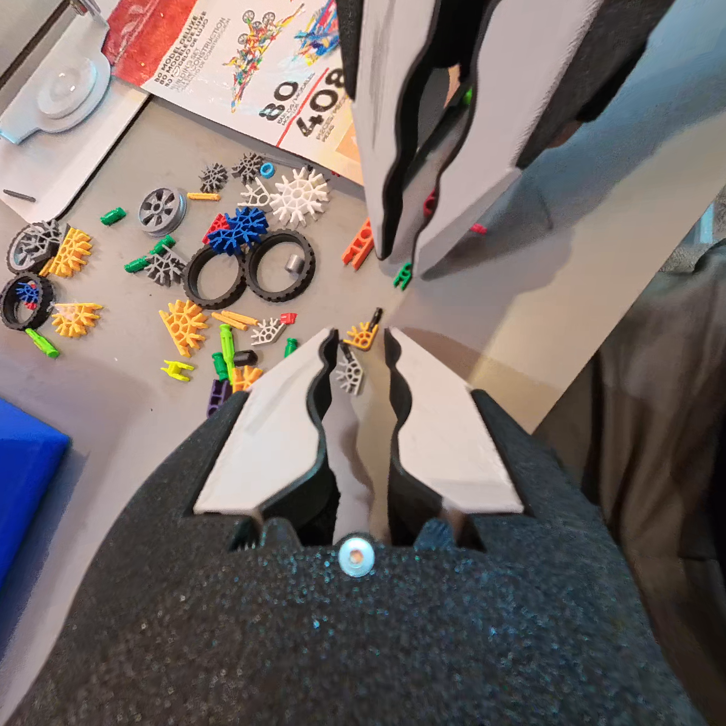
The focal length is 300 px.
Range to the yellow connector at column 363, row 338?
About 16.0 centimetres
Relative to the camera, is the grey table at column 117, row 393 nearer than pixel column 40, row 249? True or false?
True
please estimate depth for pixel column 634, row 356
About 21.5 centimetres
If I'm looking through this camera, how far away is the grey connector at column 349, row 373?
About 15.8 centimetres
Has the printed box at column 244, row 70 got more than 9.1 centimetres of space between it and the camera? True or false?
True
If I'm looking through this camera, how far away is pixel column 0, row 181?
About 27.3 centimetres
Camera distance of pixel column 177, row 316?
About 19.1 centimetres
